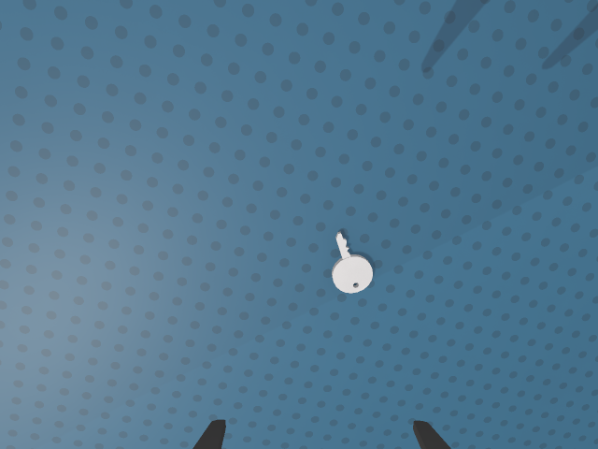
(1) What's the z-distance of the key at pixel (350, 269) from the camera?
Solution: 29.2 centimetres
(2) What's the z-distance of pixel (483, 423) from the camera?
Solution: 35.7 centimetres
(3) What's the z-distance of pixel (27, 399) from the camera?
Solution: 31.3 centimetres
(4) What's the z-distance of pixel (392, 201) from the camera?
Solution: 28.1 centimetres
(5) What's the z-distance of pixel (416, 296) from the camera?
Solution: 30.9 centimetres
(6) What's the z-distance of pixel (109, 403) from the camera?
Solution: 32.0 centimetres
